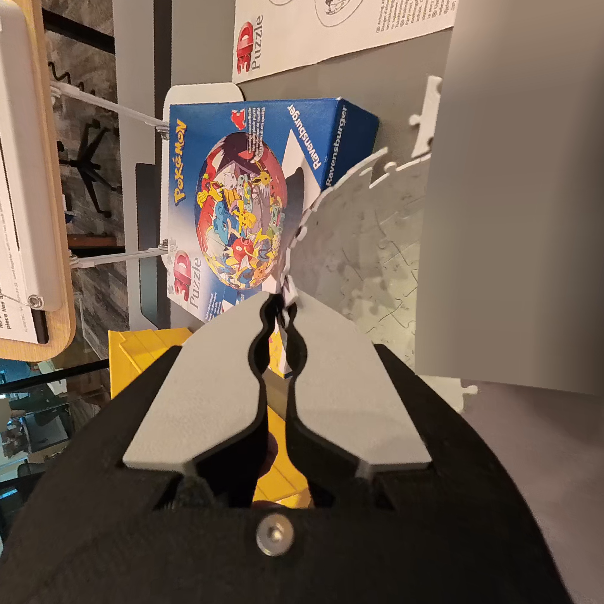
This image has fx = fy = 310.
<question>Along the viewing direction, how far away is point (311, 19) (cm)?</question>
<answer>24.3cm</answer>
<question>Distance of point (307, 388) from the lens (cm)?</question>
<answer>7.9cm</answer>
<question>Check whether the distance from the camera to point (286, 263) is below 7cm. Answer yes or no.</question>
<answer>no</answer>
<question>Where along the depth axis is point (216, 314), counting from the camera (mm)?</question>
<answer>293mm</answer>
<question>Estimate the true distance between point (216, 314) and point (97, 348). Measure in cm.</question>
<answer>392.5cm</answer>
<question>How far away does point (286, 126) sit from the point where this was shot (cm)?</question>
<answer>20.9cm</answer>
